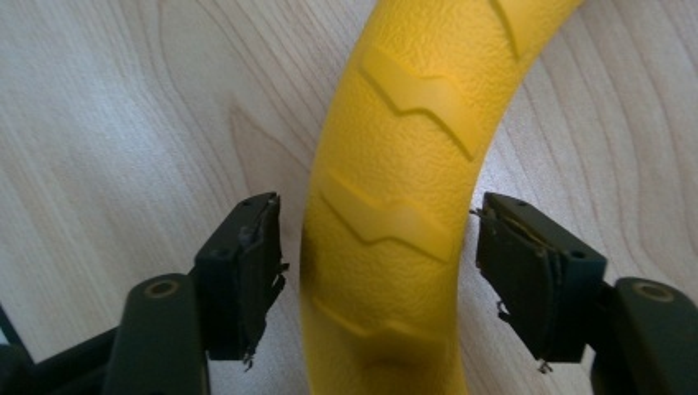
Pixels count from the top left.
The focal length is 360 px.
From where this photo was taken, how far away is point (502, 353) (meters)?
Answer:
~0.121 meters.
What's the camera depth reading for point (33, 78) (meters)?
Answer:
~0.116 meters.
Depth reading at point (125, 22) (meters)?
Answer:
~0.114 meters.
Distance of point (33, 78) relative to point (581, 125) (meters)?
Answer:
~0.178 meters.
distance camera point (251, 364)
Give it in meters.
Answer:
~0.120 meters.
